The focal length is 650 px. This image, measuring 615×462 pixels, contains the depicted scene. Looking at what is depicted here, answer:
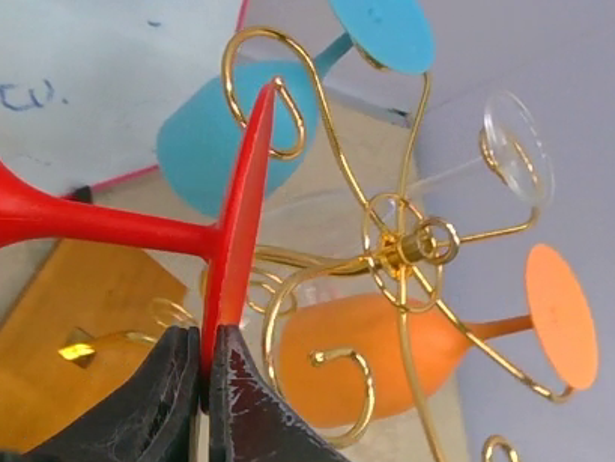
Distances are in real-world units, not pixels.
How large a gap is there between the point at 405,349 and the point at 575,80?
655 mm

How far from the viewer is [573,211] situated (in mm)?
846

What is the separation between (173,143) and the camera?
0.40m

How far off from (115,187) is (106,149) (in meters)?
0.07

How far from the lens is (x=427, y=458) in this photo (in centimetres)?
78.9

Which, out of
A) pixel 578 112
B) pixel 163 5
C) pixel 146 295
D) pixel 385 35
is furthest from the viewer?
pixel 578 112

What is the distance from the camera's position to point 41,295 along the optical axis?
1.553ft

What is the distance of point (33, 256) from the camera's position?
0.50 metres

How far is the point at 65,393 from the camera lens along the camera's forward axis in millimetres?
466

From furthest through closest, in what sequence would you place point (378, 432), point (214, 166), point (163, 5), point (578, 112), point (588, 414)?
point (578, 112)
point (588, 414)
point (378, 432)
point (163, 5)
point (214, 166)

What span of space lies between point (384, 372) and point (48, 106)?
28.7 centimetres

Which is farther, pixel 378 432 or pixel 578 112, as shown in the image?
pixel 578 112

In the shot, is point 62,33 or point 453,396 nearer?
point 62,33

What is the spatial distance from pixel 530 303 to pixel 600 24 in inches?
25.62

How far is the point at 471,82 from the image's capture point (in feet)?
3.08

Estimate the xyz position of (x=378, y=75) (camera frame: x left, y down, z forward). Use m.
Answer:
(-0.092, -0.210, 0.889)

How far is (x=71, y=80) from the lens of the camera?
44.0cm

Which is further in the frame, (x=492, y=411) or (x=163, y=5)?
(x=492, y=411)

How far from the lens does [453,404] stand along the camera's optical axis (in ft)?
2.84

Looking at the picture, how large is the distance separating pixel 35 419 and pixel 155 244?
0.36 metres

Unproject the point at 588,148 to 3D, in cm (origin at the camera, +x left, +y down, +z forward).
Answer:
(-34.8, -10.3, 84.4)

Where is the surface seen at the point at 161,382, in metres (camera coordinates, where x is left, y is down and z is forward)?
(0.023, 0.024, 0.101)

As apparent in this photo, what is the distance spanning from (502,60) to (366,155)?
222mm
